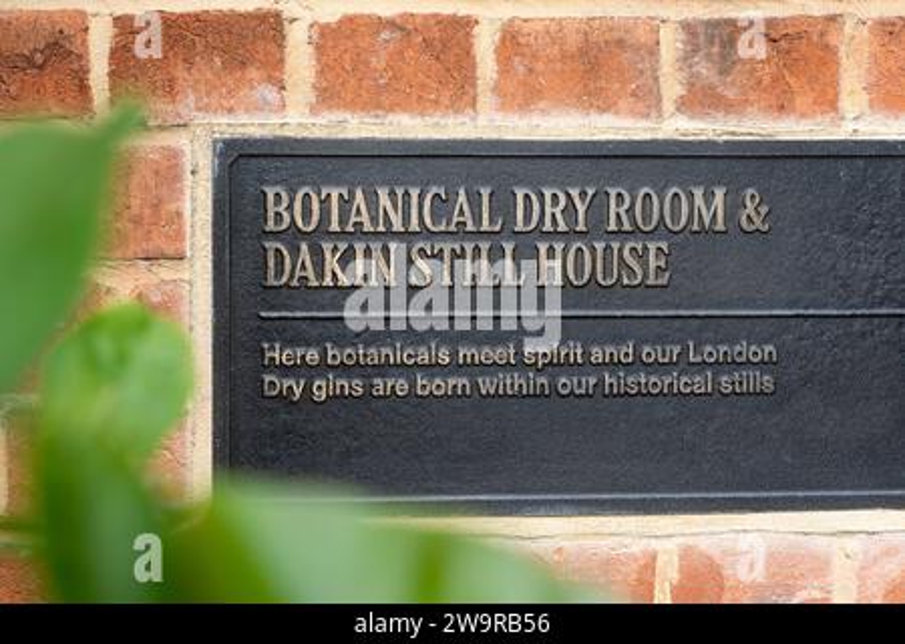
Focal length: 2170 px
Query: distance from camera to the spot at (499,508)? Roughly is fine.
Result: 1.4 meters
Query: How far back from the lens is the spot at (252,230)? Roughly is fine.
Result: 1.4 meters
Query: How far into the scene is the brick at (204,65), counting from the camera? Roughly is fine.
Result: 1.4 meters
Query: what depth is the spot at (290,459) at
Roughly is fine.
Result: 1.4 meters
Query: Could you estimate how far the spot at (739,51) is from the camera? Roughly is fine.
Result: 1.4 meters
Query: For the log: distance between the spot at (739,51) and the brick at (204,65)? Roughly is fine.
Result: 0.3 meters
